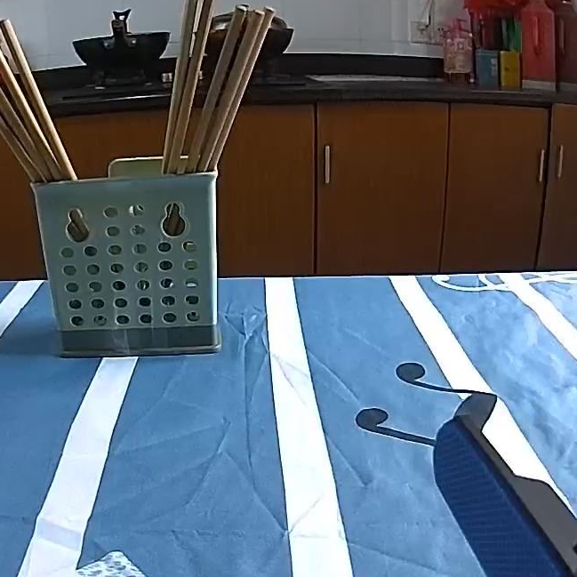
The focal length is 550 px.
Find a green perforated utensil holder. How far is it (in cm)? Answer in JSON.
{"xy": [127, 242], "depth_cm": 38.3}
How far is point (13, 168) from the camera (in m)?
1.47
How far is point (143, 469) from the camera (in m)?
0.29
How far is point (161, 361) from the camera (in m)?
0.41
